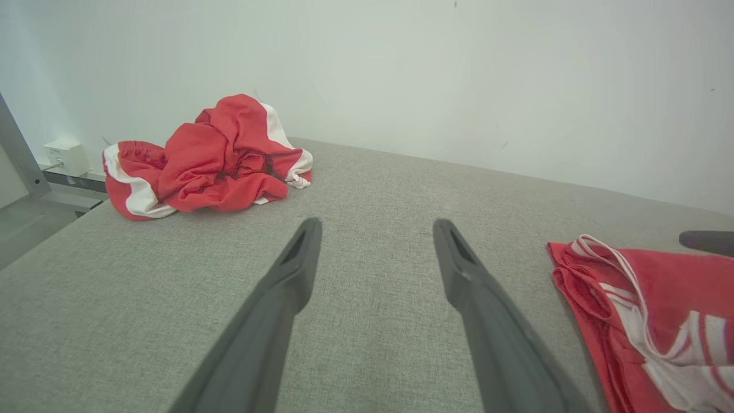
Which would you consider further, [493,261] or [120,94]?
[120,94]

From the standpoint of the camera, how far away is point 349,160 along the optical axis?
41.6cm

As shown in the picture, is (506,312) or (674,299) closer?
(506,312)

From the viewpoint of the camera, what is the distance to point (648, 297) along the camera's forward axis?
0.690ft

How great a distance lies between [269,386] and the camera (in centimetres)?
6.3

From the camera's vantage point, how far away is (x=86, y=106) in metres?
0.69

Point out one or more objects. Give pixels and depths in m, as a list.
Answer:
- garment (660, 298): 0.210 m

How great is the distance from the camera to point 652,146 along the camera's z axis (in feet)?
1.94

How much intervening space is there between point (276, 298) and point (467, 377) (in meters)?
0.16

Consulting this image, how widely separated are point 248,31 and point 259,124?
367 mm

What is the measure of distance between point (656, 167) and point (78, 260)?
1.01m

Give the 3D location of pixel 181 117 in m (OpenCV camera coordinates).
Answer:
(-0.470, -0.251, 0.677)

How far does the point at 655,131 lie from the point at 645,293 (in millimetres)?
595

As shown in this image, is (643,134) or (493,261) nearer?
(493,261)

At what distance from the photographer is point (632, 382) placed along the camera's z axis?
0.17 metres

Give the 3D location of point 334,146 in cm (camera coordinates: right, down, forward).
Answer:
(-5.8, -12.1, 46.9)

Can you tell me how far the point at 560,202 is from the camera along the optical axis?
14.78 inches

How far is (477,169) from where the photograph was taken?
442 millimetres
